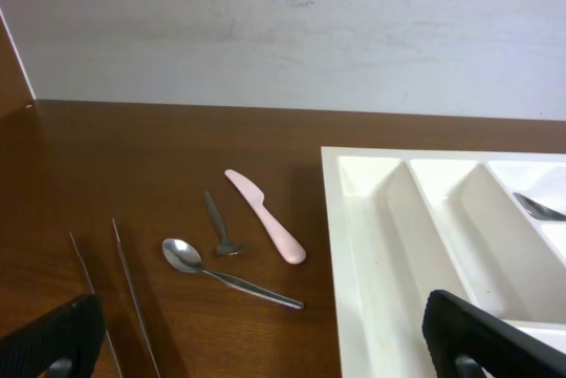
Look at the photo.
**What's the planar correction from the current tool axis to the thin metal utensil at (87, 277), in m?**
0.164 metres left, 0.136 metres down.

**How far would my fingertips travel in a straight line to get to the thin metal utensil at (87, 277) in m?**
Approximately 0.273 metres.

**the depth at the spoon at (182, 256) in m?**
Approximately 0.327 metres.

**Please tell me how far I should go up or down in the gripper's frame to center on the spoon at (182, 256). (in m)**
0.130 metres down.

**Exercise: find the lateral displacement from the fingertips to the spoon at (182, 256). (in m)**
0.080 metres left.

